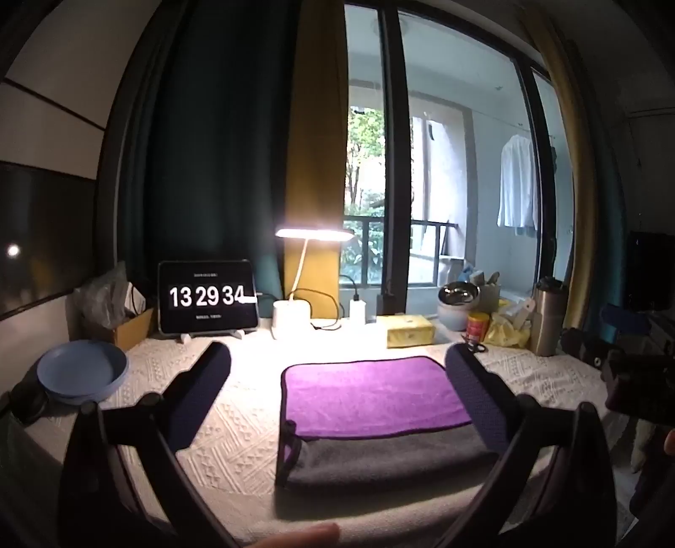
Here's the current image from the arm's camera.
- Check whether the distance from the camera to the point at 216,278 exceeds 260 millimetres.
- Yes.
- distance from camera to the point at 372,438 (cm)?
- I'd estimate 26.4 centimetres.
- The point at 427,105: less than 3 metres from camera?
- Yes.
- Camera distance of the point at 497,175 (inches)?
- 81.2 inches or so.
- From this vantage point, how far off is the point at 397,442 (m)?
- About 0.254 metres.
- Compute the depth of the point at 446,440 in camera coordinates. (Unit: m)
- It's about 0.244 metres away.
